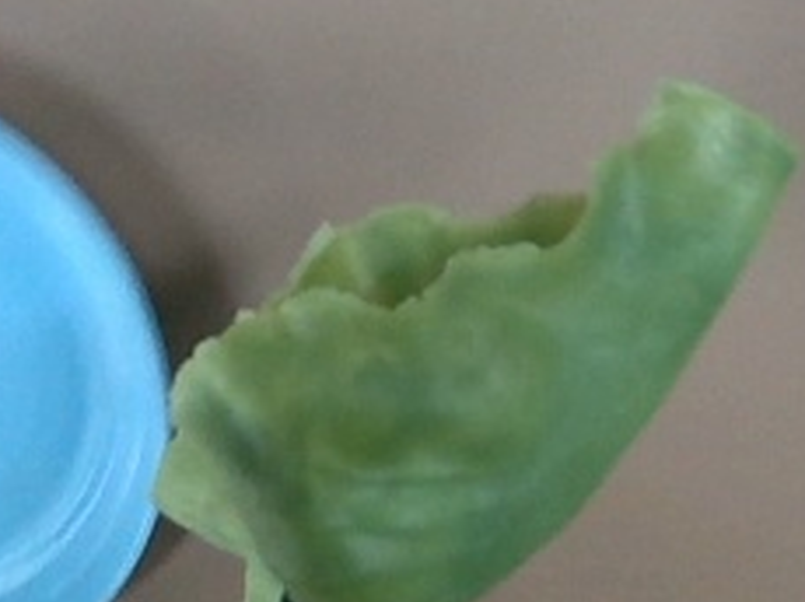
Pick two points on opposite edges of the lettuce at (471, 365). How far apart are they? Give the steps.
Actual span ≈ 4.0 cm
Edge pixels: (344, 229), (593, 494)
Span in the image = √((593 − 344)² + (494 − 229)²) = 364 px
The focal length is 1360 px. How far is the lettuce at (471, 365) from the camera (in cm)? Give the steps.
Distance from the camera = focal length × actual span ÷ span in the image = 1360 × 4.0 ÷ 364 = 14.9 cm
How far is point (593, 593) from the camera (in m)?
0.411
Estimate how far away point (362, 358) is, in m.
0.138
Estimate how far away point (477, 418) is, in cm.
13.6
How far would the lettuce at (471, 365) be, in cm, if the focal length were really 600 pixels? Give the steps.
Distance from the camera = focal length × actual span ÷ span in the image = 600 × 4.0 ÷ 364 = 6.6 cm
